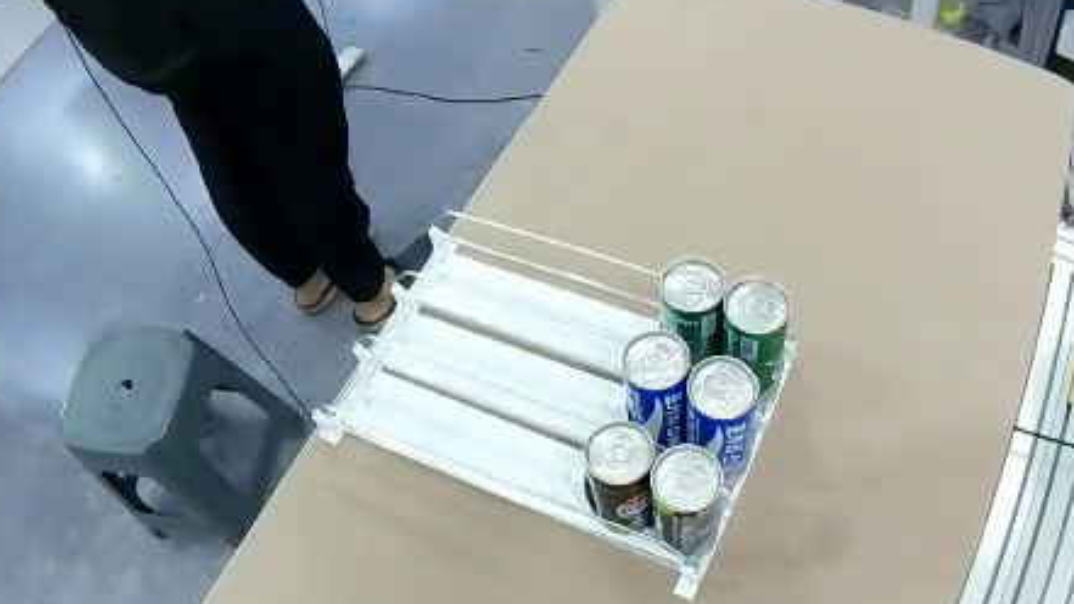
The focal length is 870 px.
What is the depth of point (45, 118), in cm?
269.5
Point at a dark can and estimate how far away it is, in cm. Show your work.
Location: (622, 449)
Edge pixels: (588, 476), (649, 476)
Size in the image = 649 − 588 = 61 px
Physical size ≈ 4.4 cm
Depth = focal length × physical size ÷ size in the image = 870 × 4.4 ÷ 61 = 62.8 cm
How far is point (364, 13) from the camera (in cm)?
251.0
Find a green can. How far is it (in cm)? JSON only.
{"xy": [756, 308], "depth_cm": 63.8}
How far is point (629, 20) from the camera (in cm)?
100.8
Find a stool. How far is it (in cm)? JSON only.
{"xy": [144, 386], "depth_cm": 150.6}
